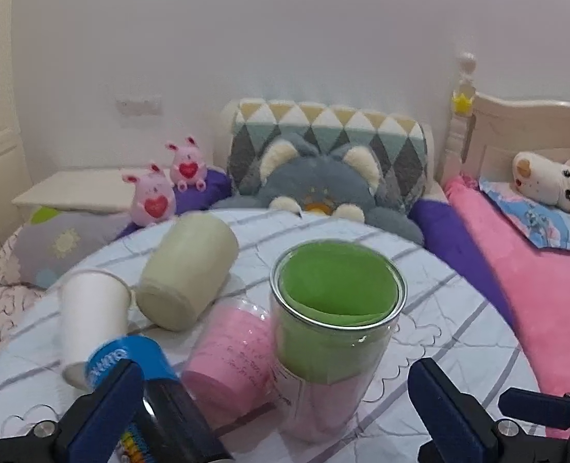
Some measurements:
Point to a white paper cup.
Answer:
<94, 322>
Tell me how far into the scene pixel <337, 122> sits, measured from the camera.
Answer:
1017mm
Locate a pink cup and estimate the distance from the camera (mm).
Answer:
<230, 363>, 188mm
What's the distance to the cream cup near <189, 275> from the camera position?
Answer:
264mm
